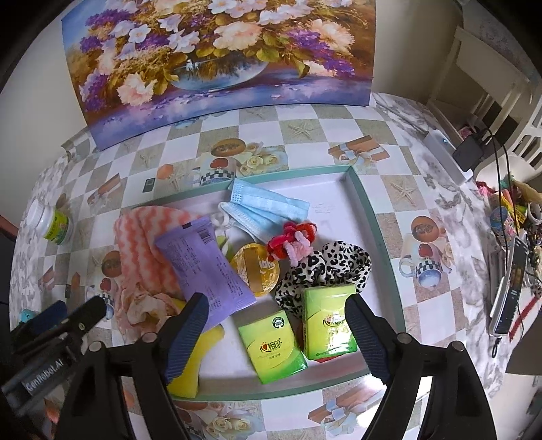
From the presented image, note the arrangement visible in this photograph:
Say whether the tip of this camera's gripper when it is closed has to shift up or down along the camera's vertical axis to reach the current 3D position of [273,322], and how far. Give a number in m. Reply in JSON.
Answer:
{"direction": "down", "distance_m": 0.040}

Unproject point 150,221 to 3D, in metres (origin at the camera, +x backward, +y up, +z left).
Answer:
(-0.180, 0.017, 0.123)

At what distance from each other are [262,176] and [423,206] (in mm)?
235

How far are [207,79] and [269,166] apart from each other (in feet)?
0.675

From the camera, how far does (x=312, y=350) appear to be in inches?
6.13

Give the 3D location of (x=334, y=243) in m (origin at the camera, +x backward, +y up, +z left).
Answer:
(-0.189, -0.005, -0.055)

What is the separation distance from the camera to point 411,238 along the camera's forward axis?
0.231 m

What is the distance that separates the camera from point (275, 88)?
0.970 feet

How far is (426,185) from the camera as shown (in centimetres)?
26.0

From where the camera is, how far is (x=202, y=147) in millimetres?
290

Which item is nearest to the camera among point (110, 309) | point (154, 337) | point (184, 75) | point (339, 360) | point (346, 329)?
point (154, 337)

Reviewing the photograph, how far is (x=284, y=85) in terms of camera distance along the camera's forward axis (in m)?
0.292

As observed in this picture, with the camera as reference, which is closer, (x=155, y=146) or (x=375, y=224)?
(x=375, y=224)

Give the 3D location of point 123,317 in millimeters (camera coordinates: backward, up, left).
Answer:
(-136, -69, 131)

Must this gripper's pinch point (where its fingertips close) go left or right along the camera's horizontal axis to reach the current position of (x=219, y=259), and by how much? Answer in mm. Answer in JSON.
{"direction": "left", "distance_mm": 51}

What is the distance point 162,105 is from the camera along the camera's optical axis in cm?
28.5

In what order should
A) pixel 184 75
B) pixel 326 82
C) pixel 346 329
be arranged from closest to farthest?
1. pixel 346 329
2. pixel 184 75
3. pixel 326 82

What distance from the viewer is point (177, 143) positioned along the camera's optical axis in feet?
0.982

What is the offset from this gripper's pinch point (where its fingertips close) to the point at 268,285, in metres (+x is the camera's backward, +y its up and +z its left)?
(-0.069, -0.009, 0.007)

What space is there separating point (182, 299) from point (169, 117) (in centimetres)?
33.4

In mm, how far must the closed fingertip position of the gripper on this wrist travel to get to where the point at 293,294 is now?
60

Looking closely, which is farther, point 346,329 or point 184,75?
point 184,75

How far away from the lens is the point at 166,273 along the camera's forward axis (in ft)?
0.618

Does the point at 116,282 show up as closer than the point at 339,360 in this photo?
No

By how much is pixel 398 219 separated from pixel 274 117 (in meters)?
0.252

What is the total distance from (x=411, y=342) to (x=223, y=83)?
0.403 metres

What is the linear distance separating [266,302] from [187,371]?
10.8 cm
